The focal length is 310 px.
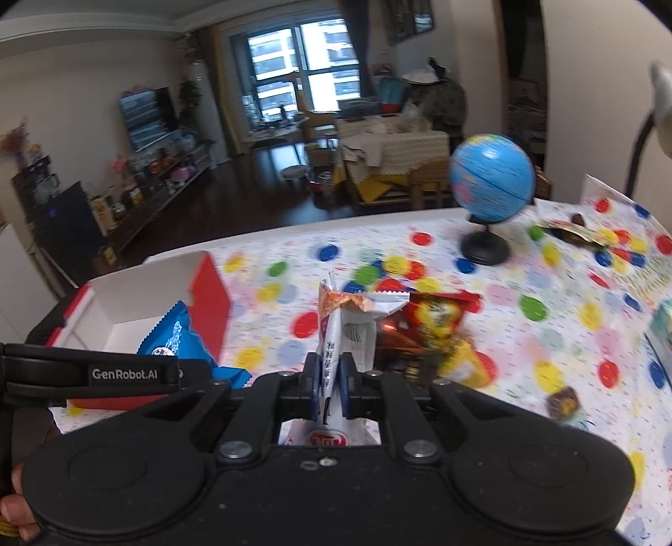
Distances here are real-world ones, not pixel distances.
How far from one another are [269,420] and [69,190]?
2.538 metres

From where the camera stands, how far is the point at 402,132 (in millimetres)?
1946

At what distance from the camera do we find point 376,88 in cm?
391.3

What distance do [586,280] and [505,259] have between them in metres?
0.151

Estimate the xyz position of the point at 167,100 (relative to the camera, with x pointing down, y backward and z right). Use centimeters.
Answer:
(-249.6, -325.2, -218.4)

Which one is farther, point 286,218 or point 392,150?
point 286,218

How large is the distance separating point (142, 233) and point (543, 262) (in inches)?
130.62

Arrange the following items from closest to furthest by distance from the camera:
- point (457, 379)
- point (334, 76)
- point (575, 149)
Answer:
point (457, 379) < point (575, 149) < point (334, 76)

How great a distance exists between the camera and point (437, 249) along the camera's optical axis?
0.528m

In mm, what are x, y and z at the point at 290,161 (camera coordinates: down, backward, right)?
(-1518, -3600, -492)

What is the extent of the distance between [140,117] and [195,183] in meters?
1.230

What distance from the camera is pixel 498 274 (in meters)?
0.452

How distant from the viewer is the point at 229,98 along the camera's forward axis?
3968 mm

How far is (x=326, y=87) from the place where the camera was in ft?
13.425

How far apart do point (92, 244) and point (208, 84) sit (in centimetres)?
317.0

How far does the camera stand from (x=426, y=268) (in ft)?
1.611

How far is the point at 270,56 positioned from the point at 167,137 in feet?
6.610

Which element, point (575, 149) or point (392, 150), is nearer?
point (575, 149)

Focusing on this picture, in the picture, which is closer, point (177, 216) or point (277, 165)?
point (177, 216)

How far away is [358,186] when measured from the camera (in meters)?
2.005

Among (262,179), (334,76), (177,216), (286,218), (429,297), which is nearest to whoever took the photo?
(429,297)

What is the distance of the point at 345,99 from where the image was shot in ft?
13.567

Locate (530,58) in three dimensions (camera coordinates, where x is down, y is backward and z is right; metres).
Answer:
(-3.476, -3.067, 3.051)
